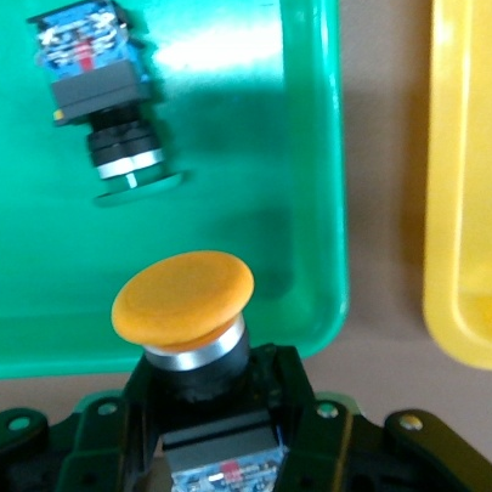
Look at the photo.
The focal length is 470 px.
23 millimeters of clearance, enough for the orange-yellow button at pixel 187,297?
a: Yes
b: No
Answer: b
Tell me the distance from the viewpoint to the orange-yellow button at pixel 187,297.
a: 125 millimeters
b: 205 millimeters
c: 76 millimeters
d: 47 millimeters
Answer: a
